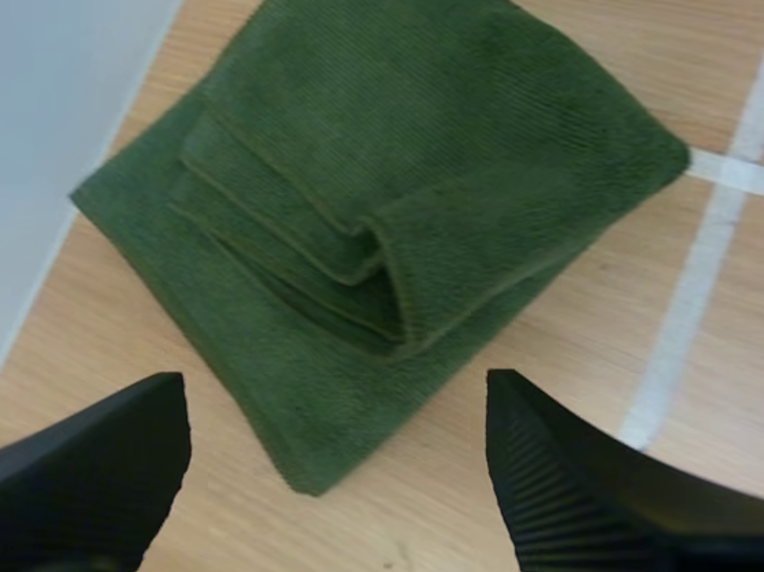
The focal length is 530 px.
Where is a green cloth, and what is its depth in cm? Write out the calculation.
Pixel: (400, 153)
Opposite edges: (187, 334), (535, 19)
Size in the image = √((535 − 187)² + (334 − 19)²) = 469 px
True size ≈ 20.9 cm
Depth = focal length × true size / size in the image = 530 × 20.9 / 469 = 23.6 cm
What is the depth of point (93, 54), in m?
0.273
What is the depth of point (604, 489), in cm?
6.5
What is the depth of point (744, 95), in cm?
22.0
